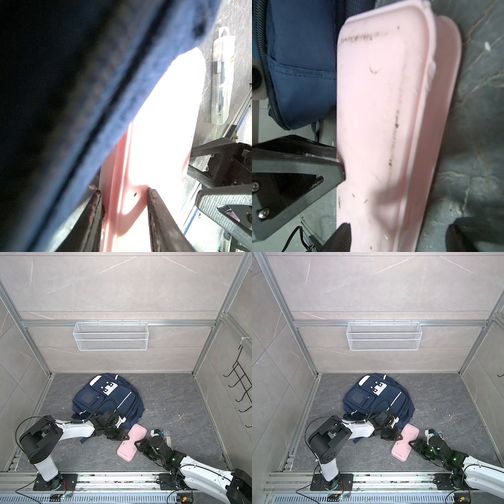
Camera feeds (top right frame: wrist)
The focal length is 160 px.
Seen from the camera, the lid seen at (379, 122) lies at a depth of nine centimetres.
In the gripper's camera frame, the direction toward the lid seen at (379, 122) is up.
